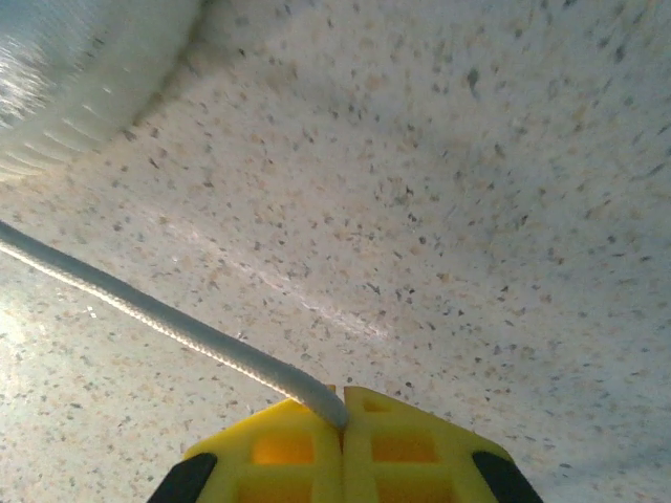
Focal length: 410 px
Who's closer to the camera, the spot at [477, 415] or the spot at [413, 88]?
=> the spot at [413, 88]
What's the depth to the spot at [48, 224], in cm?
=> about 16 centimeters
Checking: how far is the spot at [9, 396] from my camera right now, in cm?
=> about 20 centimeters
Am I right that the spot at [82, 339] is closer to the camera than the spot at [466, 403], or not? (Y/N)
=> N
What is the distance between the camera and the spot at [624, 254], in cm?
=> about 12 centimeters
how far is the spot at [413, 88] from the spot at [48, 224] in real life
Use cm.
=> about 14 centimeters
Judging from the image, how far is the spot at [477, 415] from the spot at [82, 339], in cm?
=> about 16 centimeters
